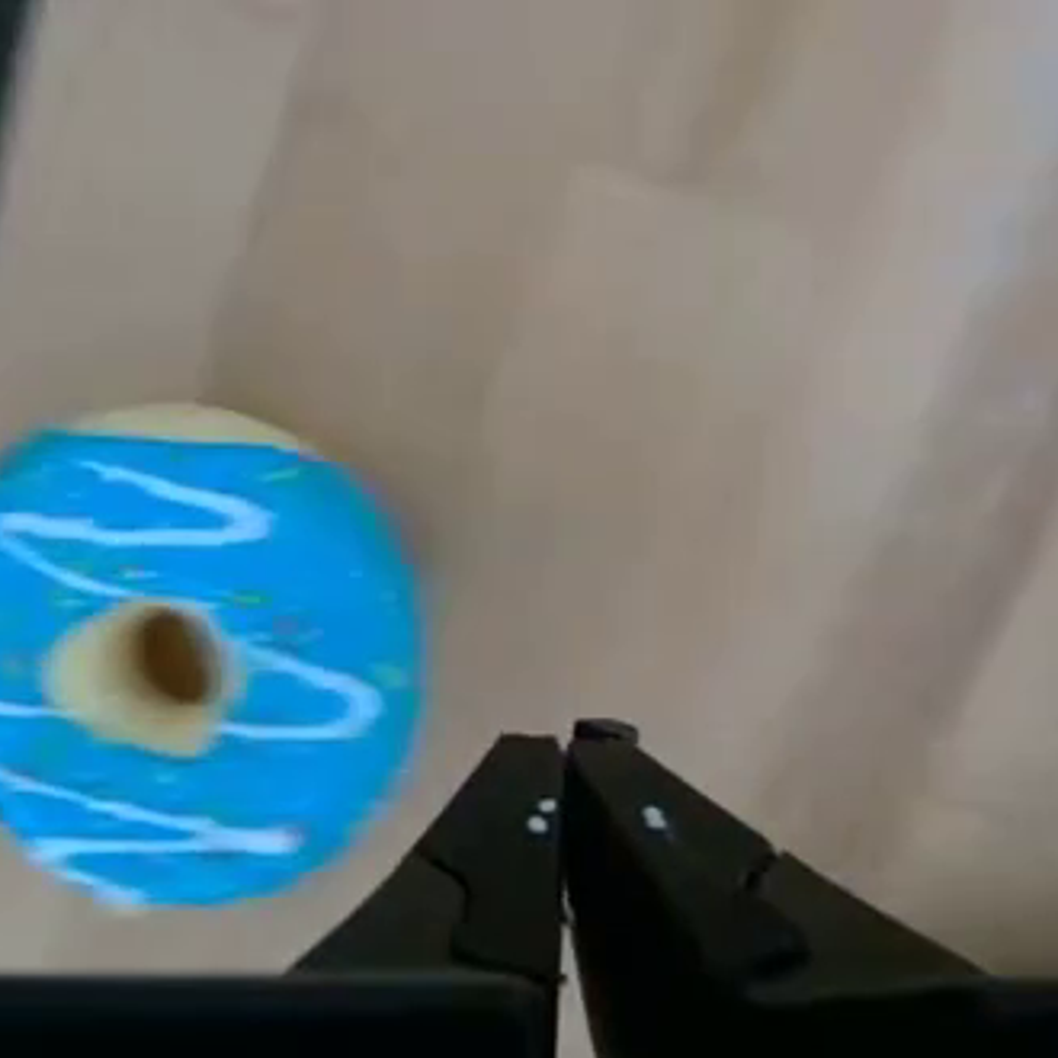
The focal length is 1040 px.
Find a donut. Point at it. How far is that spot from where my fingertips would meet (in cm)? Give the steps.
Where the fingertips would meet: at (558, 756), depth ~ 10.9 cm
Donut: at (254, 755), depth ~ 16.1 cm
Forward = object depth - fingertip depth = 16.1 - 10.9 = 5.2 cm
Right of the fingertips ~ -4.2 cm
Down from the fingertips ~ 0.9 cm
Straight-line distance = sqrt(forward**2 + right**2 + down**2) = sqrt(5.2**2 + (-4.2)**2 + 0.9**2) = 6.7 cm
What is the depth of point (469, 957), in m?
0.060
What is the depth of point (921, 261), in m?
0.161
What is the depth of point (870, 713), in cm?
17.7
